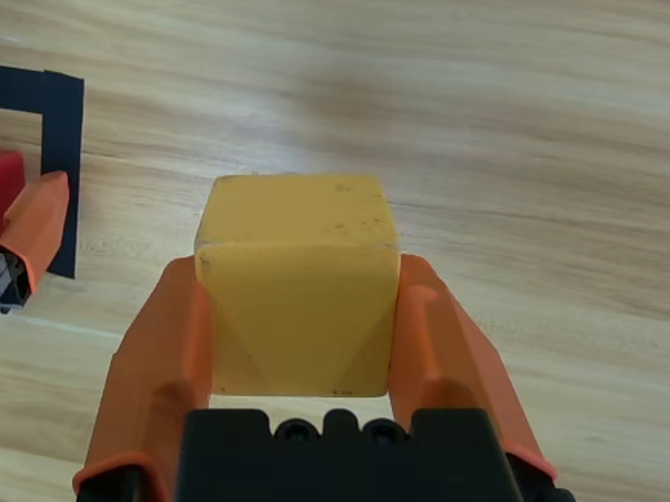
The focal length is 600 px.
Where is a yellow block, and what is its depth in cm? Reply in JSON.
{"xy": [294, 251], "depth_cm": 12.2}
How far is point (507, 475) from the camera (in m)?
0.07
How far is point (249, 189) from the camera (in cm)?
14.3
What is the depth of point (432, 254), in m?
0.29
